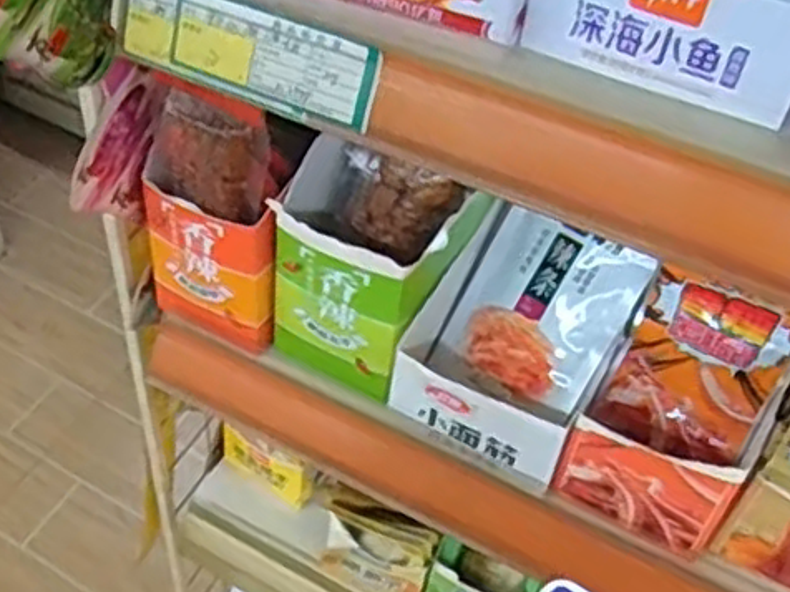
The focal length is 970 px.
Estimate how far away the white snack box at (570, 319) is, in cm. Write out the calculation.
Edges: (572, 227), (456, 445)
Actual size ≈ 14.1 cm
Size in the image = √((572 − 456)² + (445 − 227)²) = 247 px
Distance = focal length × actual size ÷ size in the image = 970 × 14.1 ÷ 247 = 55.4 cm
